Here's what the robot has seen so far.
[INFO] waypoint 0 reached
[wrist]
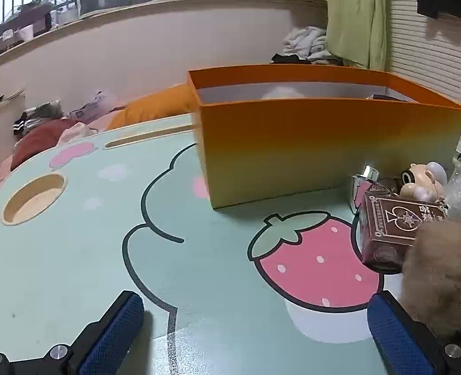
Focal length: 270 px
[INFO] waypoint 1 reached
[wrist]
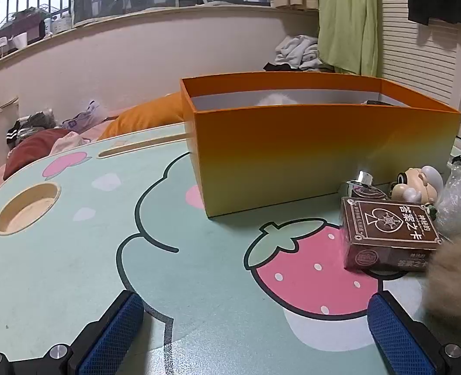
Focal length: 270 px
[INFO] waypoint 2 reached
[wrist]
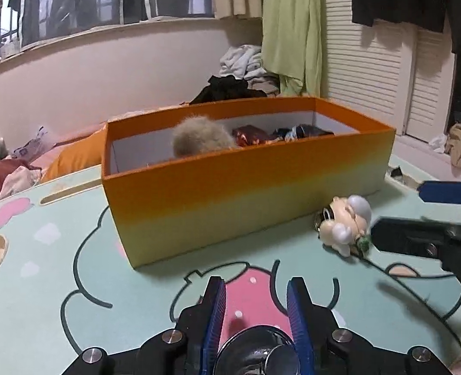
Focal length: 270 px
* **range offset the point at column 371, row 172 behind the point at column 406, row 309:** 9.6 centimeters.
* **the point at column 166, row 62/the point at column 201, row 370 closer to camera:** The point at column 201, row 370.
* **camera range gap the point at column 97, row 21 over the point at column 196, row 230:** 99.1 centimeters.
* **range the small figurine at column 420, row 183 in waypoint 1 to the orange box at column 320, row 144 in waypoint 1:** 7.5 centimeters.
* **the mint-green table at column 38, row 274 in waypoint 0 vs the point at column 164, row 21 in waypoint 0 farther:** The point at column 164, row 21 in waypoint 0.
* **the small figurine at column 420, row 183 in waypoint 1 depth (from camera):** 14.6 centimeters.
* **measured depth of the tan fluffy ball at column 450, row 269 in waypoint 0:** 6.9 centimeters.
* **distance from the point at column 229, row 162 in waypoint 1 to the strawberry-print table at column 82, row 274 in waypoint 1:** 10.8 centimeters.
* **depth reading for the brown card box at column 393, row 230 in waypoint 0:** 11.9 centimeters.
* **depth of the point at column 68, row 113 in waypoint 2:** 122.3 centimeters.
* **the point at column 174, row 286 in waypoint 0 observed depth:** 12.5 centimeters.
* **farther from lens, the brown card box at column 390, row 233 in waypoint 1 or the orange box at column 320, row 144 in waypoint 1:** The orange box.
